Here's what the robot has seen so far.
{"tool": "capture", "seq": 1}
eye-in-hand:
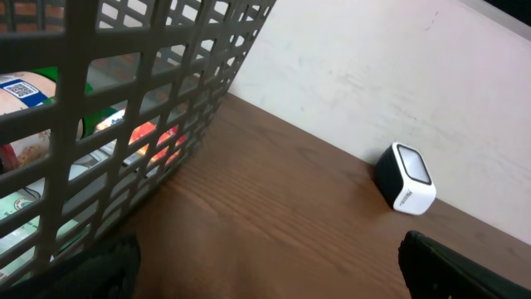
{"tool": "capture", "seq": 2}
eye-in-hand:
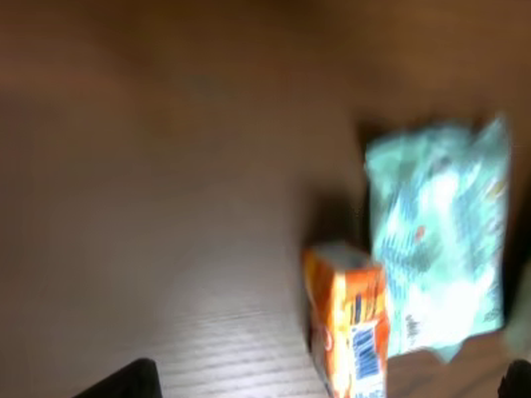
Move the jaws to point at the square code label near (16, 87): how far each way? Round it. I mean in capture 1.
left: 18 cm / up: 3 cm
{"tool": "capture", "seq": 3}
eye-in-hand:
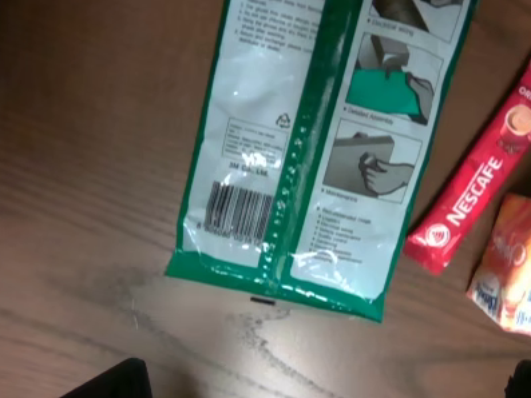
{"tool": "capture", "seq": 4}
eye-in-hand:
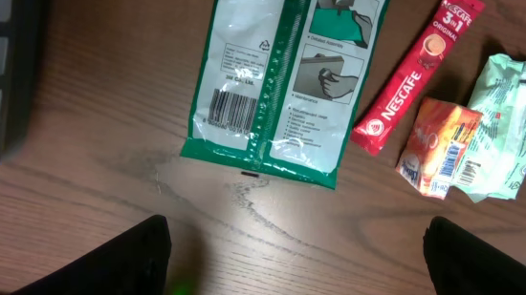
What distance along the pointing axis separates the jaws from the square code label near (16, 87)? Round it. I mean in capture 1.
12 cm
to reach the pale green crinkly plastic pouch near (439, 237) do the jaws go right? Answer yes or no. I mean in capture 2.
yes
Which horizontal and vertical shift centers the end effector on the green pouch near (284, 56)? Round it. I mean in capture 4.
left: 1 cm / up: 1 cm
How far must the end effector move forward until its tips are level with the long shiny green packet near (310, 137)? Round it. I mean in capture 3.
17 cm
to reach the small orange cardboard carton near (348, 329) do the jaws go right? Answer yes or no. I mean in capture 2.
yes
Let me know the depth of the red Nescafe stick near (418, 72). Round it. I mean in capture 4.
26 cm
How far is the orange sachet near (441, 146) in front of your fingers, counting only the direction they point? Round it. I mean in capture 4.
13 cm
